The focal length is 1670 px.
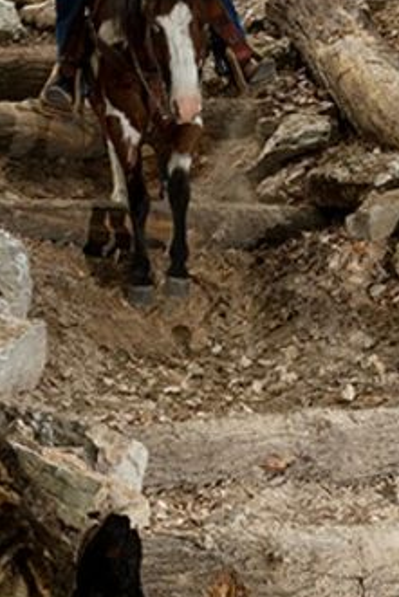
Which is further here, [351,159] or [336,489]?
[351,159]

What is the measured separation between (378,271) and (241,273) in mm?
894

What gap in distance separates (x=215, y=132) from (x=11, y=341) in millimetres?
4687

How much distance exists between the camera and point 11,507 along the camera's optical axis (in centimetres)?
420

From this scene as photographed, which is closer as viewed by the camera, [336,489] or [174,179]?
[336,489]

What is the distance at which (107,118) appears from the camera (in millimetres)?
9366

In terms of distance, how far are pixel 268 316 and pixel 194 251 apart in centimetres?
90

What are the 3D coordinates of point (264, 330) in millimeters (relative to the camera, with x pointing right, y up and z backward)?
(367, -183, -9411)

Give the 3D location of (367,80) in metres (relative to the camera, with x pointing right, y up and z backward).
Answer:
(1.16, 1.51, -11.47)

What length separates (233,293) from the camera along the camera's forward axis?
386 inches

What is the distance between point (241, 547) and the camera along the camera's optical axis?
587 centimetres

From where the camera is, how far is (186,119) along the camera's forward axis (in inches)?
347

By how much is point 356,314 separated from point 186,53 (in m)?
1.75

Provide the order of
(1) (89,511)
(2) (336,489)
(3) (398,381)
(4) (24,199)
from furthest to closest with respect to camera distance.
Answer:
1. (4) (24,199)
2. (3) (398,381)
3. (2) (336,489)
4. (1) (89,511)

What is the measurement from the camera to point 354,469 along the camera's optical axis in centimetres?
704

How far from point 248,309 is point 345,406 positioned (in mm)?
1777

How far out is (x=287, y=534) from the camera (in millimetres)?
5986

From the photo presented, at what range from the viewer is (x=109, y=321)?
30.0 ft

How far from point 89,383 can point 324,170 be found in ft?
9.37

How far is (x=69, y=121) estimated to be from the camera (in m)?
11.7

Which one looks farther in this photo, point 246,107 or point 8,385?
point 246,107

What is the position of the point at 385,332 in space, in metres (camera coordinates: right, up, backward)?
(1.01, -0.19, -9.02)

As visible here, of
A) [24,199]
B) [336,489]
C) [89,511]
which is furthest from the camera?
[24,199]
